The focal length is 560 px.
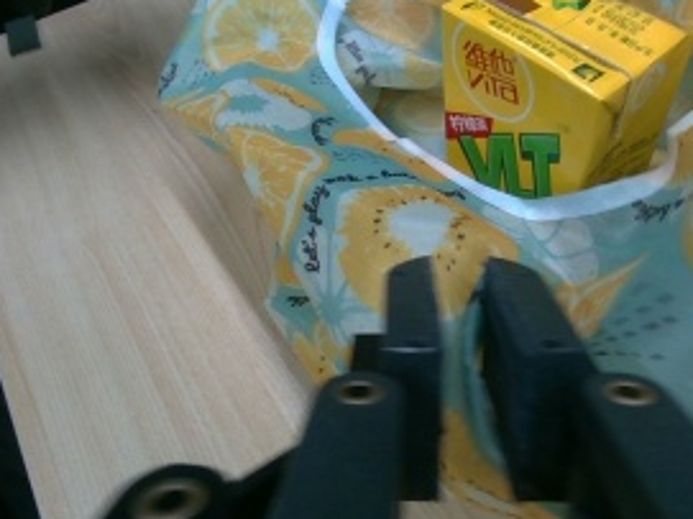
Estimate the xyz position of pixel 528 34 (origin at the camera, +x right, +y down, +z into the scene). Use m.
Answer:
(0.052, -0.065, 0.155)

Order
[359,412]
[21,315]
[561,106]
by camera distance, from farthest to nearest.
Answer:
[21,315] → [561,106] → [359,412]

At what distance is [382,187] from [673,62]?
0.089 meters

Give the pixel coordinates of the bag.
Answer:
(254, 154)

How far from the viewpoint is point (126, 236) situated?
29.3 cm

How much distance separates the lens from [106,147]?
34.0cm

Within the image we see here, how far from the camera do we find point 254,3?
24.4cm

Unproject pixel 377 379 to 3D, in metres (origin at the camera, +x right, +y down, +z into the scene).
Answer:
(0.004, 0.016, 0.071)

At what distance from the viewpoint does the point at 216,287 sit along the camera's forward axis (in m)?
0.263

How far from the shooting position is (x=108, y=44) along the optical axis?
410mm

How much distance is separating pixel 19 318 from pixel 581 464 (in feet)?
0.893

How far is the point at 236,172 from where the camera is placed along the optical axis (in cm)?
30.7

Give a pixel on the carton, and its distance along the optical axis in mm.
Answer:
[548, 77], 150 mm

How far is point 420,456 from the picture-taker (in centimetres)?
7.9

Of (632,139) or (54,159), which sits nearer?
(632,139)

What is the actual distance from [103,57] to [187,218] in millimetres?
179

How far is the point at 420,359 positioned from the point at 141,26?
1.363 feet

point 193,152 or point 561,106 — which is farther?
point 193,152

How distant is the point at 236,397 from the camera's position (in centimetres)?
22.7
